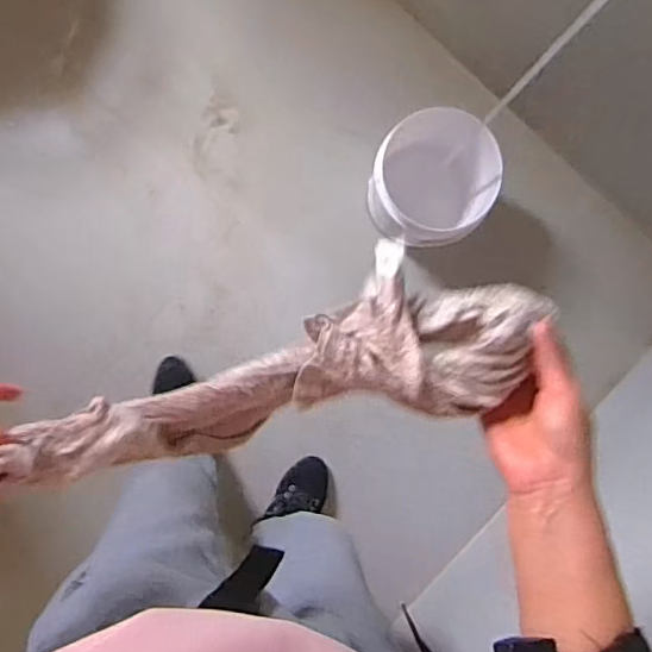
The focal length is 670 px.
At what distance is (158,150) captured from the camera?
1362 millimetres

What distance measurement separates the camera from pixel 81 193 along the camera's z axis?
4.483 feet

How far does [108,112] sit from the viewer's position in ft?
4.50

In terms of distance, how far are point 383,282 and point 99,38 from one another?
1136 mm

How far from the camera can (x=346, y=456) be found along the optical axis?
4.473 ft

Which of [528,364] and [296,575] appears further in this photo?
[296,575]

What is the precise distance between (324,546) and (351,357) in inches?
16.32

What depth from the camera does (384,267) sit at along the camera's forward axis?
51.1cm

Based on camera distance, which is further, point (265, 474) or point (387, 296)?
point (265, 474)

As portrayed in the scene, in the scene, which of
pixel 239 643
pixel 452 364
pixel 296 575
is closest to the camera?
pixel 239 643

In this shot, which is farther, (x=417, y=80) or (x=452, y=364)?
(x=417, y=80)

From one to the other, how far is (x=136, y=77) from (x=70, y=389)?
63.9 centimetres

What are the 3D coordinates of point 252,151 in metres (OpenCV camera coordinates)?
(-0.147, -0.341, 1.348)

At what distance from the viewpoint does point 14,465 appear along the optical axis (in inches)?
17.67

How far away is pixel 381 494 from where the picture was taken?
1.36m

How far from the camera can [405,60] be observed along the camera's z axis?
1.31 m

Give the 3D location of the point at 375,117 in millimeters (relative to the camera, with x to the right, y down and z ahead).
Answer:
(92, -398, 1339)

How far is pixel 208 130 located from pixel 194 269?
273 mm

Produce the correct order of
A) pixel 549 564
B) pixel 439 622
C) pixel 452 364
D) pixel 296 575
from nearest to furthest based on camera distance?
1. pixel 549 564
2. pixel 452 364
3. pixel 296 575
4. pixel 439 622

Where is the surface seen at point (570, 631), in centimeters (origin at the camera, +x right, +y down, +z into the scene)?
(15.3, 19.1, 41.4)

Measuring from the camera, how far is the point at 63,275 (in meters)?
1.35

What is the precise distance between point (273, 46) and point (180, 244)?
41.4 cm

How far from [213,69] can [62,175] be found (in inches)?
14.66
